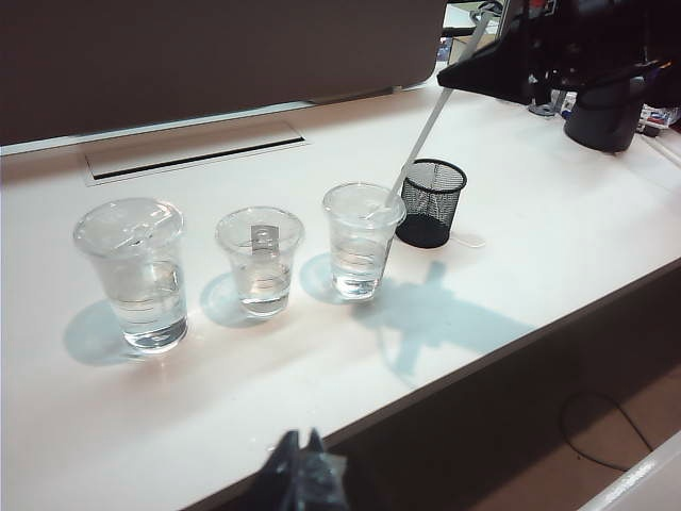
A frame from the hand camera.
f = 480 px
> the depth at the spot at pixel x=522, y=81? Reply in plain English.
Around 39.3 cm.
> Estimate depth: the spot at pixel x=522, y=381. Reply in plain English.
It's roughly 148.5 cm from the lens.
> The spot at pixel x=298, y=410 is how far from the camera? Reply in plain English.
48.3 cm from the camera.
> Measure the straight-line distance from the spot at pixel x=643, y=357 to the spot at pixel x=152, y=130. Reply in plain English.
My estimate is 160.8 cm.
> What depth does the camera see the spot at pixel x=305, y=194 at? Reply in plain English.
Maybe 79.3 cm.
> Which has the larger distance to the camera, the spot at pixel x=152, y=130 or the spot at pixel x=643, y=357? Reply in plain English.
The spot at pixel x=643, y=357 is farther.
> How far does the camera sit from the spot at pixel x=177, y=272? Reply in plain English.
49.0 cm, roughly.
